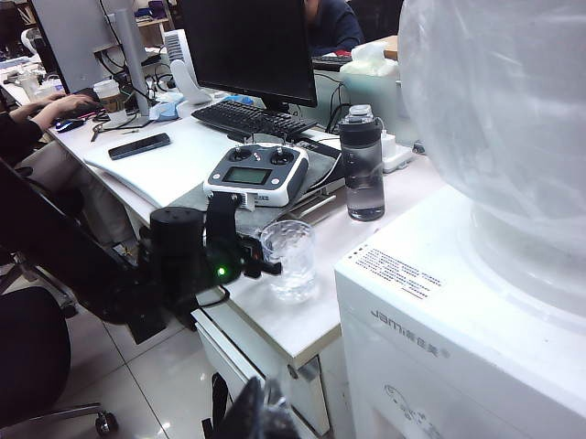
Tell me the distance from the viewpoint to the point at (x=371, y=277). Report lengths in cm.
32.0 centimetres.

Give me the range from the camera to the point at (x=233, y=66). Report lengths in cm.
112.9 centimetres.

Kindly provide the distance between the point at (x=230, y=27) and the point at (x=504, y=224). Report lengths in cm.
95.5 centimetres.

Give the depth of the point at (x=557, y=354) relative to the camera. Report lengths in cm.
23.9 centimetres.

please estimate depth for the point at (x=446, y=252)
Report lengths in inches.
13.0 inches.

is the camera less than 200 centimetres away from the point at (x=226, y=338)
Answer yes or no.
Yes.

